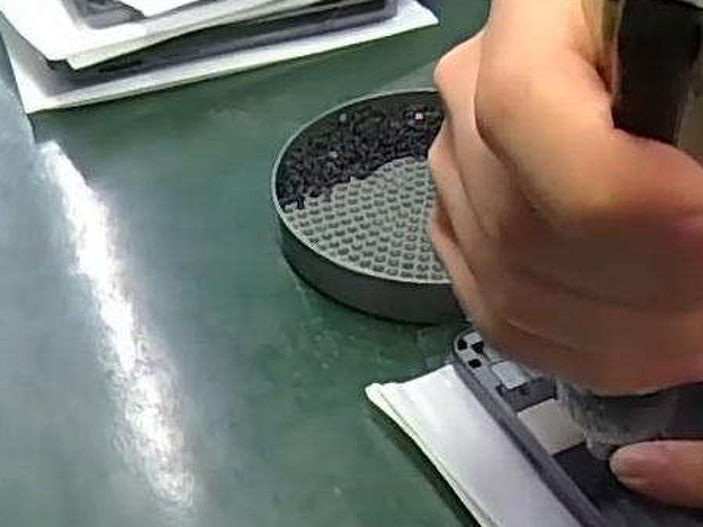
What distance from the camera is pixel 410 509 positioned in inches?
9.62

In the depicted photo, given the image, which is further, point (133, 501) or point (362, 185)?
point (362, 185)

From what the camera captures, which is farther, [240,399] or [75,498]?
[240,399]

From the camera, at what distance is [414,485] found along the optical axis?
0.818 ft

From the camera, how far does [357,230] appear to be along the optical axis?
32.0 cm

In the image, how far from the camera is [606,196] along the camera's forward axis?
0.141 m

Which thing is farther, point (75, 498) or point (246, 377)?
point (246, 377)

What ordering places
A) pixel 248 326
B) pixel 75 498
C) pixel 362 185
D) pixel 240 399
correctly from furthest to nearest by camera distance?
1. pixel 362 185
2. pixel 248 326
3. pixel 240 399
4. pixel 75 498

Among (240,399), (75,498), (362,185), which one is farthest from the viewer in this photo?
(362,185)

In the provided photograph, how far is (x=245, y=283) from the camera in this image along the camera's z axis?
0.314m

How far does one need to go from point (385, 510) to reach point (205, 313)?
0.313 feet

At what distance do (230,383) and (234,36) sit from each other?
0.205 metres

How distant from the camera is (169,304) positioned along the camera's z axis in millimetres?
303

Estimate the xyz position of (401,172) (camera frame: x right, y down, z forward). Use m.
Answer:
(0.019, -0.035, 0.343)

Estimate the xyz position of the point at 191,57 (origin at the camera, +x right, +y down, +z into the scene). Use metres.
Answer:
(-0.074, -0.096, 0.413)

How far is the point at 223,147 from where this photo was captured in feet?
1.254

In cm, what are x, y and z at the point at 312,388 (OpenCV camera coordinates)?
(-1.2, 3.8, 27.3)

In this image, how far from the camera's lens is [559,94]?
146 mm

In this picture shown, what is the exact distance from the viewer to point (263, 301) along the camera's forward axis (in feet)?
1.005

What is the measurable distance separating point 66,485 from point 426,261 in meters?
0.134

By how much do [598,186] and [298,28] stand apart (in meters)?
0.315

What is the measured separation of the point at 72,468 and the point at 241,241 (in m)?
0.110

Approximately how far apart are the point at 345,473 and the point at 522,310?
9.8cm
